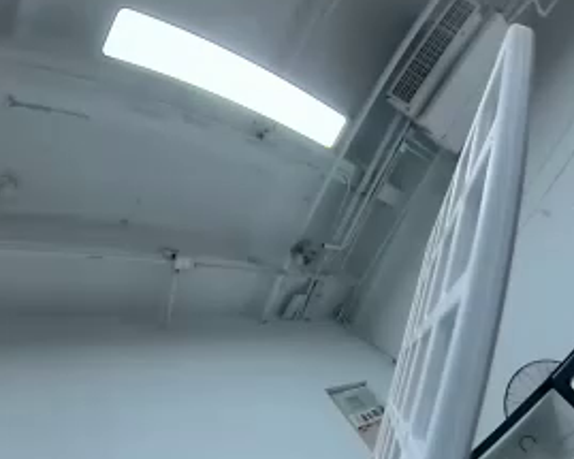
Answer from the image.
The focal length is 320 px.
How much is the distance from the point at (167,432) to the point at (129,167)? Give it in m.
Approx. 1.423 m.

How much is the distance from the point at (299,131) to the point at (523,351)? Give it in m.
Approx. 2.018 m.

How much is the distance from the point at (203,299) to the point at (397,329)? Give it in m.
Approx. 1.616 m.

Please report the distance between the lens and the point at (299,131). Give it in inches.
Approx. 70.9 in.

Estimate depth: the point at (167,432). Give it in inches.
Approx. 53.6 in.

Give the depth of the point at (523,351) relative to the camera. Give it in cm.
Approx. 171.1 cm.

